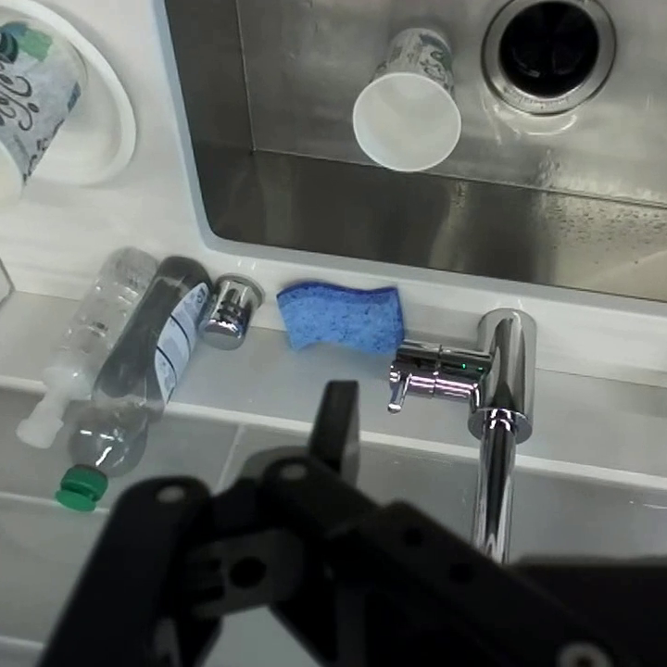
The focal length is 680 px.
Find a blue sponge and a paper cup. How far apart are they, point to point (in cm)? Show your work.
Blue sponge: pixel (340, 316), depth ≈ 61.5 cm
Paper cup: pixel (411, 102), depth ≈ 55.4 cm
Difference in the image plane ≈ 18.5 cm
Depth difference = 61.5 - 55.4 = 6.1 cm
Distance = √(difference in the image plane² + depth difference²) = √(18.5² + 6.1²) = 19.5 cm
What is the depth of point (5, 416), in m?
0.595
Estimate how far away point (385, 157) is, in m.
0.574
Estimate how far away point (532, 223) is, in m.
0.681
